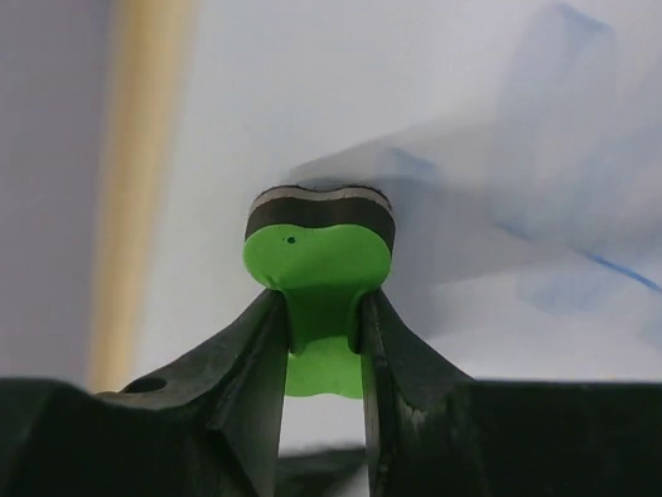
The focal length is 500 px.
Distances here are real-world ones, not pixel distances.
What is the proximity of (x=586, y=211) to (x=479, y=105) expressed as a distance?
4.5 centimetres

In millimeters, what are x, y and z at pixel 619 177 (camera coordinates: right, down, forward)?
(75, -18, 125)

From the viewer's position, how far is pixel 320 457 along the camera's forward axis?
0.218 meters

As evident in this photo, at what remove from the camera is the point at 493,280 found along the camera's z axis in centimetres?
15.4

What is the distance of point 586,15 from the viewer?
0.102m

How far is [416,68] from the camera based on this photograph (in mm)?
114

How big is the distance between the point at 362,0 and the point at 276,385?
89mm

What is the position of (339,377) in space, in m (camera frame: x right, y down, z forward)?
(0.003, 0.039, 0.150)

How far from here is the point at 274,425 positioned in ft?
0.374

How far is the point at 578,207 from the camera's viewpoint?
13.3cm

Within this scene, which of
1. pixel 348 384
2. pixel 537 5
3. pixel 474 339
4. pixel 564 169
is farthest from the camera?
pixel 474 339

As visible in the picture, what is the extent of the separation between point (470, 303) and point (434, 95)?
7.4 centimetres

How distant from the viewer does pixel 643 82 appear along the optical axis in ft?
0.360

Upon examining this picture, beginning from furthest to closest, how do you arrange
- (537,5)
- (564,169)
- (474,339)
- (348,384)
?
(474,339), (348,384), (564,169), (537,5)

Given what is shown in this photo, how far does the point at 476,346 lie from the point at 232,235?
9.3 centimetres

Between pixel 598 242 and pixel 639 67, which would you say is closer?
pixel 639 67

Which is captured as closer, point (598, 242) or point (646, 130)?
point (646, 130)

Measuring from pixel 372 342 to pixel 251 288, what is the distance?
0.247 feet

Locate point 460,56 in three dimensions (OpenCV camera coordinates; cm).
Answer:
(3.0, -4.4, 11.1)

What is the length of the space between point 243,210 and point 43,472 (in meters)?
0.115

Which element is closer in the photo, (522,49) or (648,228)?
(522,49)

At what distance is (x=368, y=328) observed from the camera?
0.358 feet

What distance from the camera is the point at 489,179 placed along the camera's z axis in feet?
0.428
